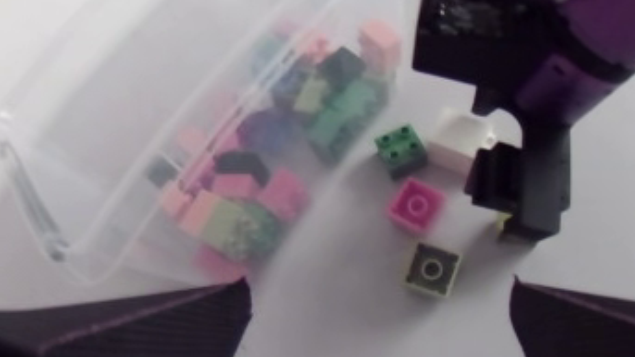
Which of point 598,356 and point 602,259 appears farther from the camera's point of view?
point 602,259

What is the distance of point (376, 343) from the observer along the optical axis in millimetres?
269

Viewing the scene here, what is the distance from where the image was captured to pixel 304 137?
268mm

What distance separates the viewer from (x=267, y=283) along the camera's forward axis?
31.2 cm

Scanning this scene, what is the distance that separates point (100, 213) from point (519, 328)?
0.153 metres

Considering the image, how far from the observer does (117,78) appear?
0.981ft

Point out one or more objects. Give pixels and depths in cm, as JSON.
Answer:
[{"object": "loose bricks", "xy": [434, 269], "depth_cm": 26.5}]

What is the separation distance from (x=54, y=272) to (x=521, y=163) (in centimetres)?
45.1

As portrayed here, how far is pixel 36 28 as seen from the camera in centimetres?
43.4

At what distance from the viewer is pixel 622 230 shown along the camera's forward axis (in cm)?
24.7

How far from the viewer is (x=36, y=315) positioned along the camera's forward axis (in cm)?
5.4

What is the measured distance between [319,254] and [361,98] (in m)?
0.120

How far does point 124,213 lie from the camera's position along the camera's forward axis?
157mm

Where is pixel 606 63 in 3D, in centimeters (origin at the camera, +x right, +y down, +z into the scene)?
(11.1, -4.6, 13.1)

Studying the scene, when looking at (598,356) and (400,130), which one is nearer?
(598,356)

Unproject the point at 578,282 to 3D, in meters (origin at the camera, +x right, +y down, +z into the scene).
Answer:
(0.178, 0.073, 0.243)

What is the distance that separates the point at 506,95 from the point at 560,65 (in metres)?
0.037
